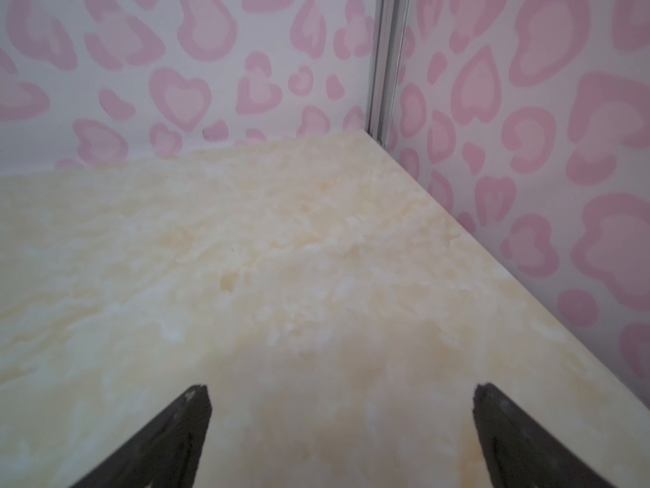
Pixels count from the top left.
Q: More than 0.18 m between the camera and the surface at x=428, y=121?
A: yes
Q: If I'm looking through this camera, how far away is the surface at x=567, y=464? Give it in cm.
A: about 5.9 cm
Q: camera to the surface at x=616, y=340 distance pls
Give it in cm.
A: about 22.6 cm
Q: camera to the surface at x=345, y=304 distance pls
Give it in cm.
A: about 22.3 cm
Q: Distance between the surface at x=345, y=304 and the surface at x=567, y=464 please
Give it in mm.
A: about 169 mm
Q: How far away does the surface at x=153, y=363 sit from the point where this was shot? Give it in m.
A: about 0.190 m
